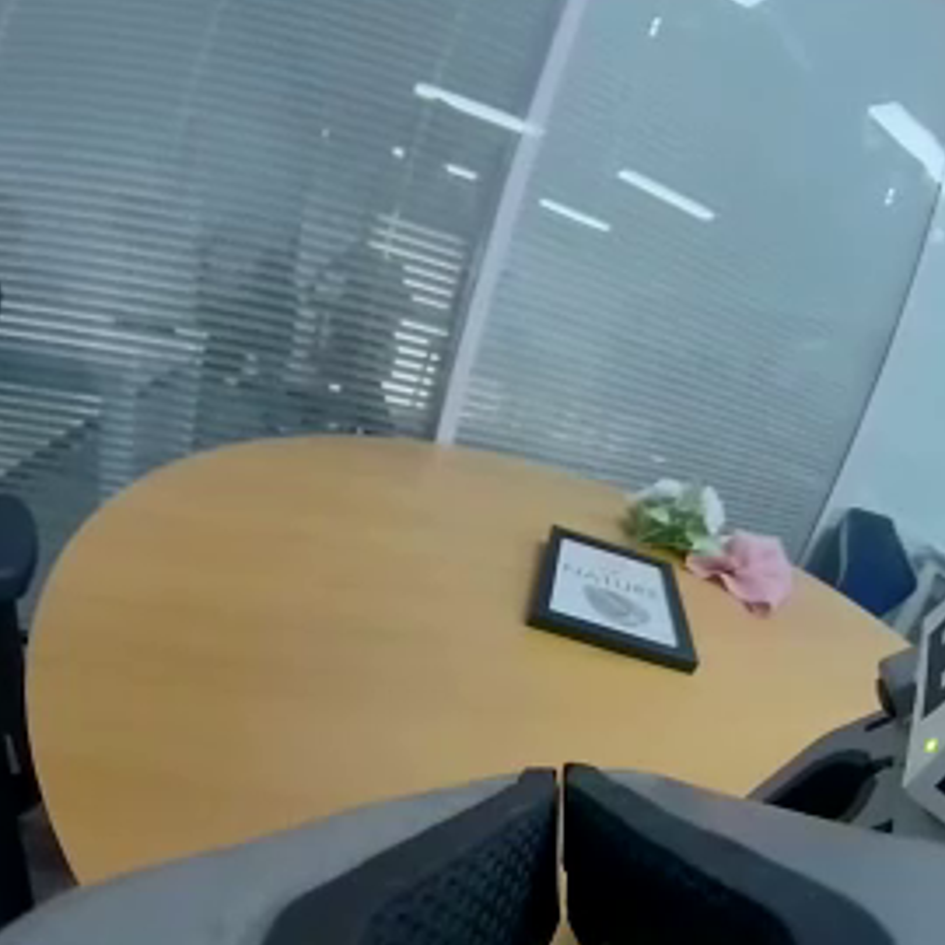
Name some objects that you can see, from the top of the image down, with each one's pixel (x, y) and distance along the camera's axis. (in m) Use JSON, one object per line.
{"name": "white flower bouquet", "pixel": [687, 519], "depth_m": 0.706}
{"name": "blue chair", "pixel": [862, 554], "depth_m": 1.355}
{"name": "pink flower", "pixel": [754, 568], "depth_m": 0.694}

